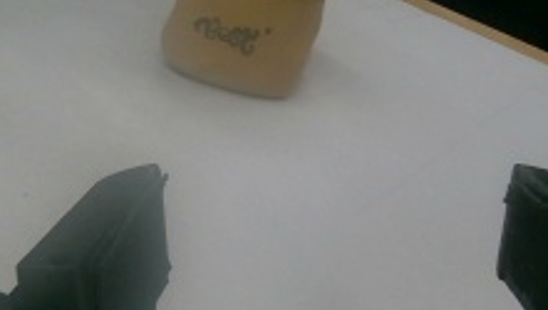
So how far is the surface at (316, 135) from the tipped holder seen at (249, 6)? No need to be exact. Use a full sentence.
The real-world distance between the surface at (316, 135) and the tipped holder seen at (249, 6) is approximately 0.07 m.
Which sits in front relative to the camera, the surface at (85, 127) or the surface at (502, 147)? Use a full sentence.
Of the surface at (85, 127) and the surface at (502, 147), the one in front from the camera's view is the surface at (85, 127).
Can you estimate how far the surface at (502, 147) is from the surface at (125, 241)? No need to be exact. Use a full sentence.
Going straight from the surface at (125, 241) to the surface at (502, 147) covers 0.27 m.
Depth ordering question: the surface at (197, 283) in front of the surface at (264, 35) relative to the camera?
Yep
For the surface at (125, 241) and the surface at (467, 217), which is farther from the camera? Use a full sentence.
When the surface at (125, 241) and the surface at (467, 217) are compared by camera distance, the farther is the surface at (467, 217).
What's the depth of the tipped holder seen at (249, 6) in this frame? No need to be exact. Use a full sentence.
The tipped holder seen at (249, 6) lies at roughly 0.26 m from the camera.
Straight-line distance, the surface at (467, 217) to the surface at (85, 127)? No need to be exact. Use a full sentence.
Taking depth into account, the surface at (467, 217) and the surface at (85, 127) are 0.17 m apart.
